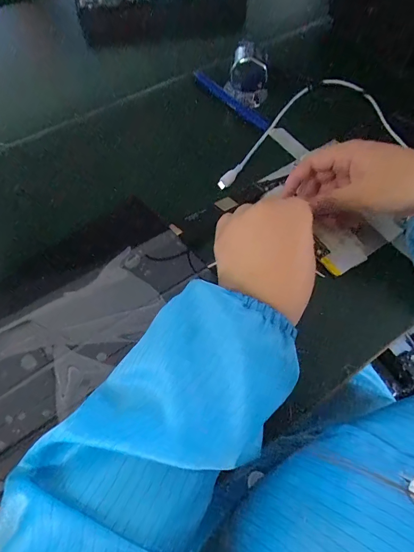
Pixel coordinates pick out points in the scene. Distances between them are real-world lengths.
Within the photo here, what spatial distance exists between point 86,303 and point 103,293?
0.01 metres

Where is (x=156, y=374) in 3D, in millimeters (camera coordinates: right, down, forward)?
(-29, 55, 184)

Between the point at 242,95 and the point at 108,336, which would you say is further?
the point at 242,95

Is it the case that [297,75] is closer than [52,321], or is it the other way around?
[52,321]

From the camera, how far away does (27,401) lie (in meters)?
0.23

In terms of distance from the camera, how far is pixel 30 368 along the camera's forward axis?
0.769 feet

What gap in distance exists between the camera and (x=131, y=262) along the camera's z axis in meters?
0.27

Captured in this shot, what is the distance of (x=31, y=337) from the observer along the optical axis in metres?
0.25

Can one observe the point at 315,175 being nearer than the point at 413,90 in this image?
Yes

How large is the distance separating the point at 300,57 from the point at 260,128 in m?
0.23

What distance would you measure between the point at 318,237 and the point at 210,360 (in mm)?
185

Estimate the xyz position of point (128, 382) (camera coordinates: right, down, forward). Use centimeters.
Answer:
(-4.5, 6.1, 19.0)

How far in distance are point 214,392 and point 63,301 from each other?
6.07 inches

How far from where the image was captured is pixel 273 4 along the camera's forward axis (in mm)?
614

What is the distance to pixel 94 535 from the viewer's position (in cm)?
15.0

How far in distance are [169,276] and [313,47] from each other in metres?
0.41

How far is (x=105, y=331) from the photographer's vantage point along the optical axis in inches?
9.77

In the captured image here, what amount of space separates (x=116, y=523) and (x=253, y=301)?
0.13 metres

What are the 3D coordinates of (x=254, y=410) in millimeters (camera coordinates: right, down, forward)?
(26, 74, 181)

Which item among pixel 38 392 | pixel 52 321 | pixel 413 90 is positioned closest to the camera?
pixel 38 392

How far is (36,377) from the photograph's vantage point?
23.0cm

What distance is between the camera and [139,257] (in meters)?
0.28

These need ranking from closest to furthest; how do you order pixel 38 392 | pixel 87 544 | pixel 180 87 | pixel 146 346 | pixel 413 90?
pixel 87 544
pixel 146 346
pixel 38 392
pixel 413 90
pixel 180 87
